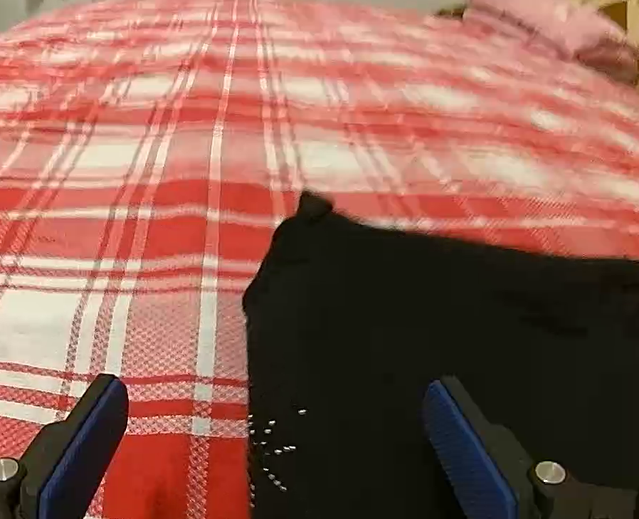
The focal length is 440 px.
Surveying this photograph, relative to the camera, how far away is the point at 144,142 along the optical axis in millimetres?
300

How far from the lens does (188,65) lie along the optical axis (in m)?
0.471

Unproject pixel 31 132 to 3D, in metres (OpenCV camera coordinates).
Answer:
(-0.240, -0.109, 0.302)

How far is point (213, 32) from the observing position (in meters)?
0.650

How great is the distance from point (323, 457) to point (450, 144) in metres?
0.312

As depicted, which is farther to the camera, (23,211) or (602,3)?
(602,3)

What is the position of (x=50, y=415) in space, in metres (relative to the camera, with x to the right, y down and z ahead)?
(-0.103, 0.061, 0.140)

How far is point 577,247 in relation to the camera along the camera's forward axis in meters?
0.259

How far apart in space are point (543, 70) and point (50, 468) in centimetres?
103.8

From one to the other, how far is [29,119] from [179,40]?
0.342 metres

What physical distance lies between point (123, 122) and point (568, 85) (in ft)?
2.697

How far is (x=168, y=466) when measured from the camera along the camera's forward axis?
0.447ft

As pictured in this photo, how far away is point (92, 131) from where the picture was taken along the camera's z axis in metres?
0.310

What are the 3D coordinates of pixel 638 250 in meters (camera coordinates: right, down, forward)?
(0.246, -0.007, 0.271)

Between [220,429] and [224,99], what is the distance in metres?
0.320

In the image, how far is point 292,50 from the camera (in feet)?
1.885

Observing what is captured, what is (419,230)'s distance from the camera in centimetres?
25.3

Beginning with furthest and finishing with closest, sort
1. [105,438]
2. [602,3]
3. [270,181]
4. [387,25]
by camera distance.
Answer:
[602,3] > [387,25] > [270,181] > [105,438]

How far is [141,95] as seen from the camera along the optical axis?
1.240 ft

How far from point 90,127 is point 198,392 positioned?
10.55 inches

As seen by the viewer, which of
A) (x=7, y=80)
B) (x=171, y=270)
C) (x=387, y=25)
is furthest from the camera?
(x=387, y=25)

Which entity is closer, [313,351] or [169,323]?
[313,351]

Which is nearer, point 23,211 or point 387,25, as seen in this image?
point 23,211
